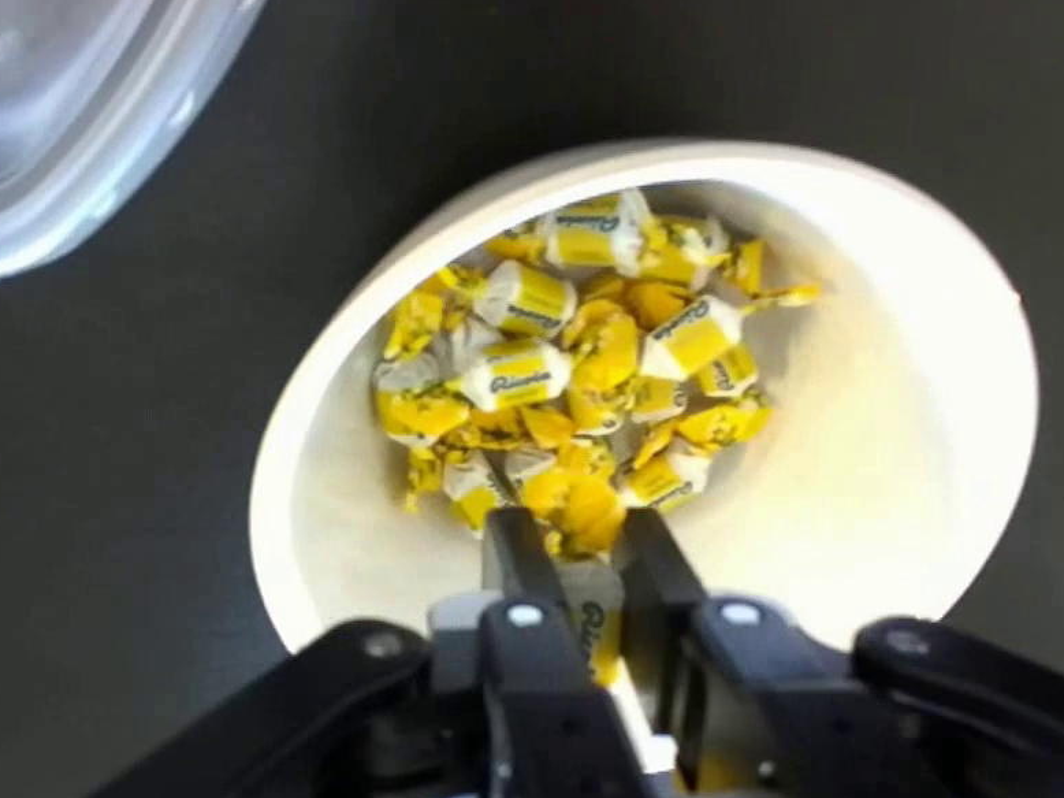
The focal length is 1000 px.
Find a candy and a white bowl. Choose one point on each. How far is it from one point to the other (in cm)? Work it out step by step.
Candy: at (520, 371), depth ~ 23.8 cm
White bowl: at (848, 518), depth ~ 24.8 cm
Offset in the image plane ~ 8.9 cm
Depth offset = 24.8 - 23.8 = 1.0 cm
Straight-line distance = sqrt(offset in the image plane**2 + depth offset**2) = sqrt(8.9**2 + 1.0**2) = 9.0 cm
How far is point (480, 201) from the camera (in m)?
0.185
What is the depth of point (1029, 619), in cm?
35.0
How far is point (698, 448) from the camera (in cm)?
26.9
